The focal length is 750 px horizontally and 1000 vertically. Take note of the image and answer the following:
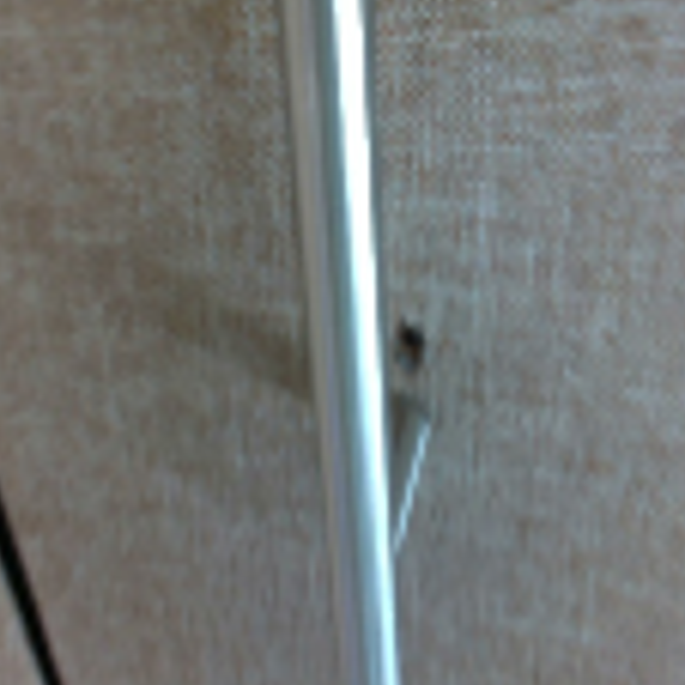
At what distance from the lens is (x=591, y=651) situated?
0.167 m

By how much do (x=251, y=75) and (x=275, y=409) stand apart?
0.053 metres

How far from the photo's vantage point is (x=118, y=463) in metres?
0.172

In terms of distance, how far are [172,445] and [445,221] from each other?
7.4 cm

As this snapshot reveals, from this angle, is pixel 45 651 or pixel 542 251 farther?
pixel 45 651

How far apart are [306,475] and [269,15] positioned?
7.4cm

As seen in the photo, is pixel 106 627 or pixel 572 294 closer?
pixel 572 294

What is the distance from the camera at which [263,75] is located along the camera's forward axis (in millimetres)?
127

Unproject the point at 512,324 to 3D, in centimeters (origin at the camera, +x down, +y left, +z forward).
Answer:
(-0.2, -3.1, 13.7)

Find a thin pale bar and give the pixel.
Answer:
(348, 348)

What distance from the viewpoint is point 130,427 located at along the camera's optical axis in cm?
16.7

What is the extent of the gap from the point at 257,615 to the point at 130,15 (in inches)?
4.32

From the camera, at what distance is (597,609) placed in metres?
0.162

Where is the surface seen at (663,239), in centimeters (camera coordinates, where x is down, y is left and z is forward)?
(-1.3, -5.3, 12.5)

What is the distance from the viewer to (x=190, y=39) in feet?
0.415

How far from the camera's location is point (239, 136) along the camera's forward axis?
13.2cm

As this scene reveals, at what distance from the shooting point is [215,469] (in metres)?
0.167
